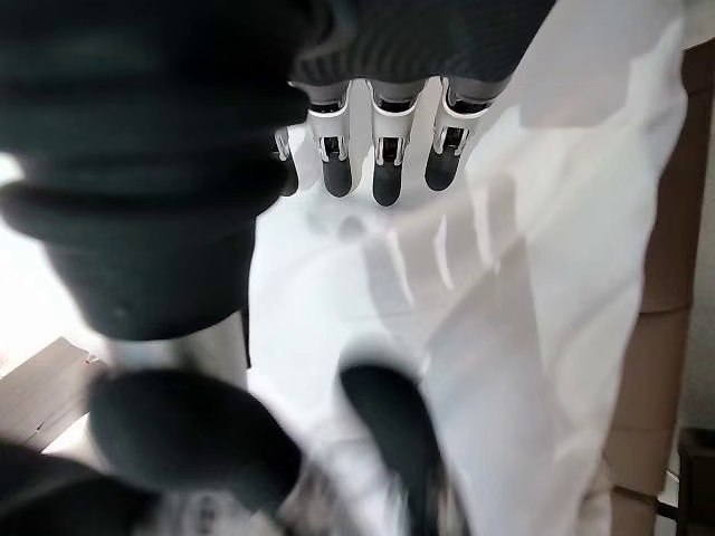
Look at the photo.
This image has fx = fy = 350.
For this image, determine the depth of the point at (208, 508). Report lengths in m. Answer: 0.082 m, roughly.
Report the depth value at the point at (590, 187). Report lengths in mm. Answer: It's 181 mm away.
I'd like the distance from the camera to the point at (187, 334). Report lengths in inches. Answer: It's 2.5 in away.
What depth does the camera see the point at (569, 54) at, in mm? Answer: Close to 163 mm.
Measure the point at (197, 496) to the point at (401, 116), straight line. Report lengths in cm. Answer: Roughly 13.1 cm.
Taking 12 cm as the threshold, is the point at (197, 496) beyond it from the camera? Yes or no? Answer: No
